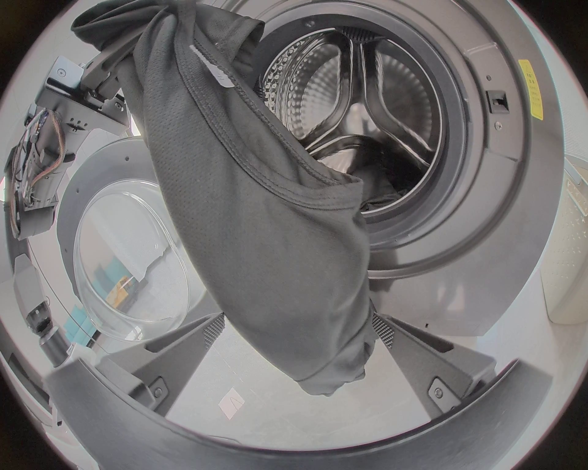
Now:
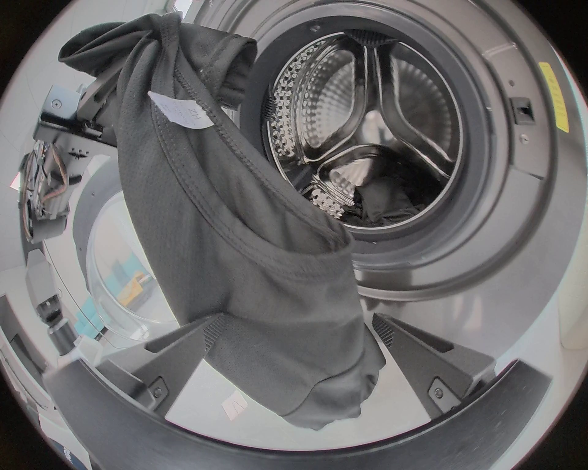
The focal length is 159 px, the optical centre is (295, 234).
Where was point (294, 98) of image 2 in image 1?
[279, 90]
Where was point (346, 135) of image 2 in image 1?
[330, 127]
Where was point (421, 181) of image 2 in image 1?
[403, 170]
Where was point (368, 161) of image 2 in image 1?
[352, 151]
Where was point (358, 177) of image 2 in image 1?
[342, 167]
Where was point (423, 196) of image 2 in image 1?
[405, 182]
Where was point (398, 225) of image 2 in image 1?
[383, 208]
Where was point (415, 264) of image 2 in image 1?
[400, 242]
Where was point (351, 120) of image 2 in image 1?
[336, 112]
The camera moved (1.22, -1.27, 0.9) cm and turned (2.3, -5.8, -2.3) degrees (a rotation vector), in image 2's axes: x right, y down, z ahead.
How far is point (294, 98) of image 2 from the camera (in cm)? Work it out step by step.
Match in image 1: (279, 90)
Lens distortion: too large to triangulate
Depth ≈ 38.8 cm
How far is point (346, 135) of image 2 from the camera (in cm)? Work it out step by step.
Match in image 1: (330, 127)
Lens distortion: too large to triangulate
Depth ≈ 37.5 cm
